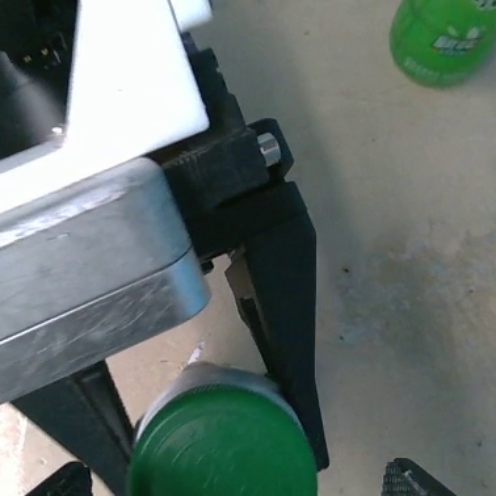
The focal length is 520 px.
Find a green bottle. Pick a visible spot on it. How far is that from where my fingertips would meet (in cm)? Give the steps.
Where the fingertips would meet: at (237, 487), depth ≈ 9.6 cm
Green bottle: at (441, 38), depth ≈ 32.3 cm
Forward = object depth - fingertip depth = 32.3 - 9.6 = 22.7 cm
Right of the fingertips ≈ 13.3 cm
Down from the fingertips ≈ -20.6 cm
Total distance = sqrt(forward^2 + right^2 + down^2) = sqrt(22.7^2 + 13.3^2 + (-20.6)^2) = 33.4 cm
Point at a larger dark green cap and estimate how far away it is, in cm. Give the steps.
Pixel: (222, 466)
Edges: (129, 481), (316, 481)
Apparent span = 316 - 129 = 187 px
Real span ≈ 4.0 cm
Distance from the camera = focal length * real span / apparent span = 520 * 4.0 / 187 = 11.1 cm
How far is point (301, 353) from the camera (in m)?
0.147
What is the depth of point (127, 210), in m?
0.069
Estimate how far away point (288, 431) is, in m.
0.110
